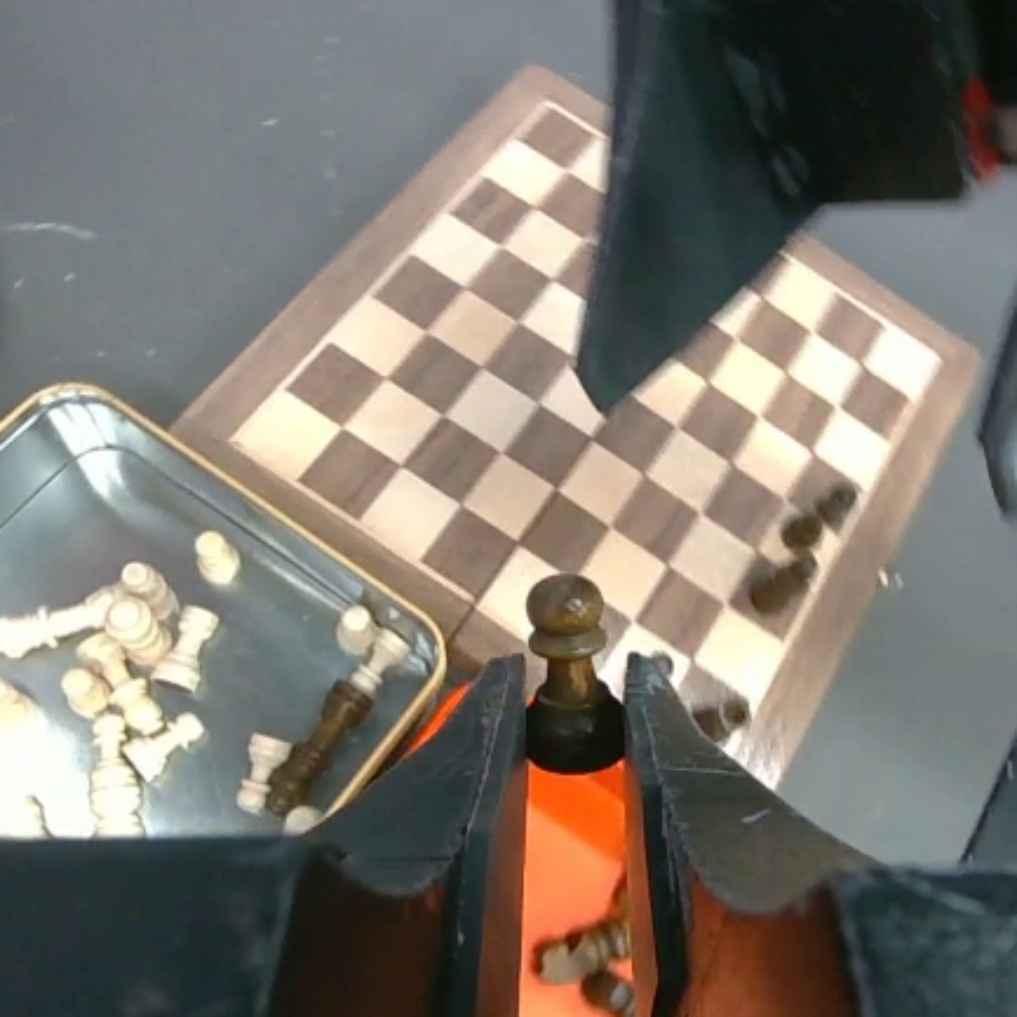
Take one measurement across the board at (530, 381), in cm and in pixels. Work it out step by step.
Physical span ~ 28.3 cm
Opposite edges: (340, 260), (868, 598)
Span in the image = sqrt((868 - 340)**2 + (598 - 260)**2) = 627 px
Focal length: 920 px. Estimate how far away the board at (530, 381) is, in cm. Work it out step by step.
Distance = focal length * physical span / span in the image = 920 * 28.3 / 627 = 41.5 cm
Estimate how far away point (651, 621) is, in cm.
38.5
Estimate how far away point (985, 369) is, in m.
0.502
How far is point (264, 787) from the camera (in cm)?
34.0
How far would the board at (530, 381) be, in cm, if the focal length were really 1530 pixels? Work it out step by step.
Distance = focal length * physical span / span in the image = 1530 * 28.3 / 627 = 69.1 cm
